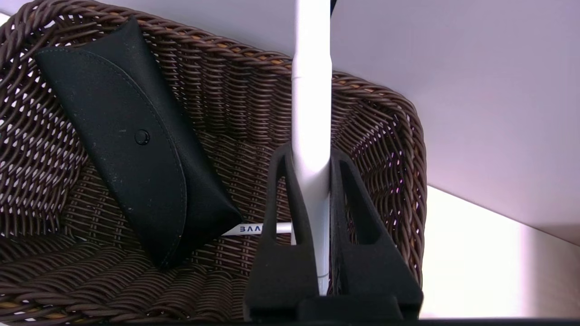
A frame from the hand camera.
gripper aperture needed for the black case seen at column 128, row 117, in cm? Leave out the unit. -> 7
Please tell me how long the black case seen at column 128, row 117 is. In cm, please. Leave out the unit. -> 16
